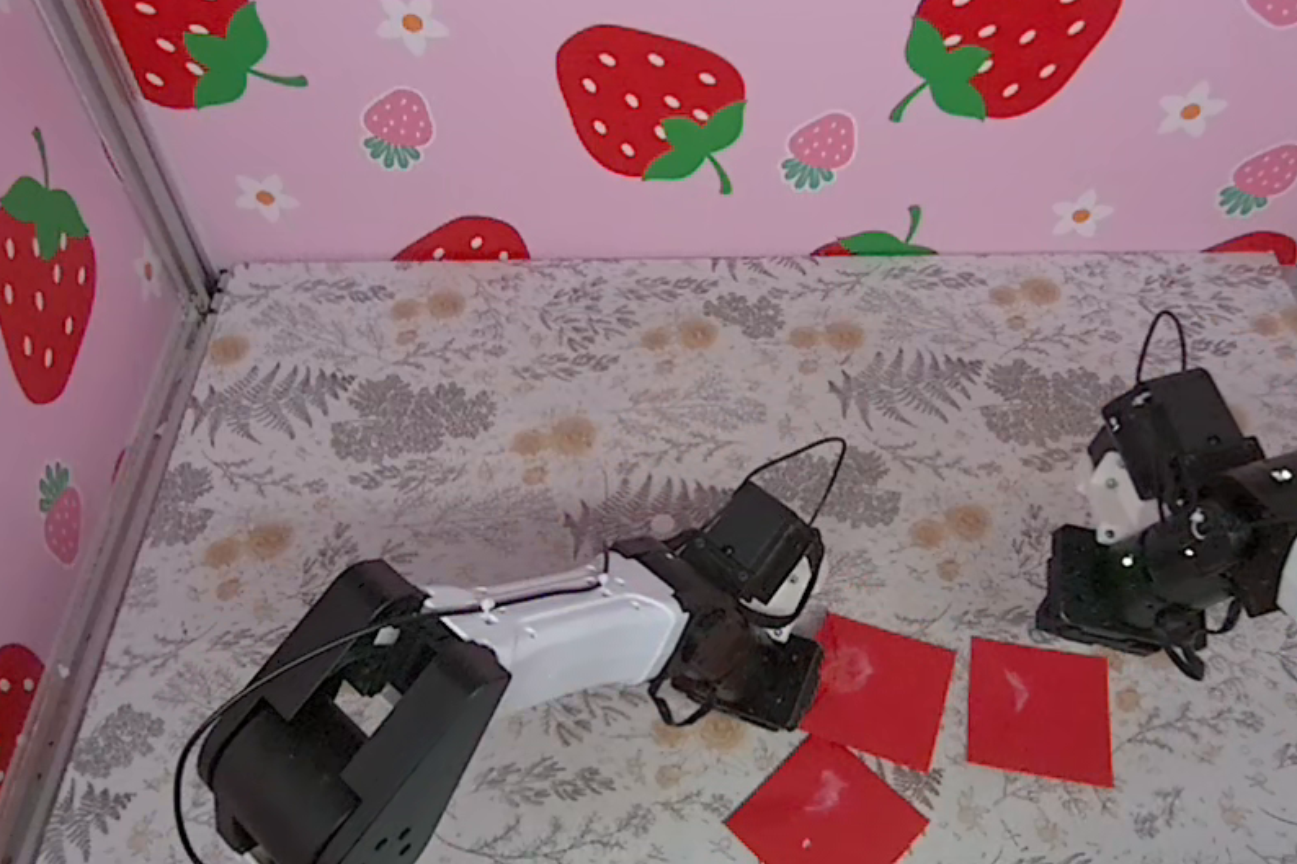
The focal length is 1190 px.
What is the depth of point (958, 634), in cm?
98.1
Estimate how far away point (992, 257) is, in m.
1.265
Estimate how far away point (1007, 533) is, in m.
1.043
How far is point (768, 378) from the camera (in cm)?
116.4
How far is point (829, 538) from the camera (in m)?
1.040
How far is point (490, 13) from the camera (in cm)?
105.6
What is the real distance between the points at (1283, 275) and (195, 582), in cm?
110.3
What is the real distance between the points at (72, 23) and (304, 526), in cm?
46.6
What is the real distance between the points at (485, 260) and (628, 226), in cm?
15.4
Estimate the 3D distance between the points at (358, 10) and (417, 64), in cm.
6.8
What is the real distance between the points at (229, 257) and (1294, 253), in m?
1.127
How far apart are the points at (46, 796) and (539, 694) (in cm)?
55.0
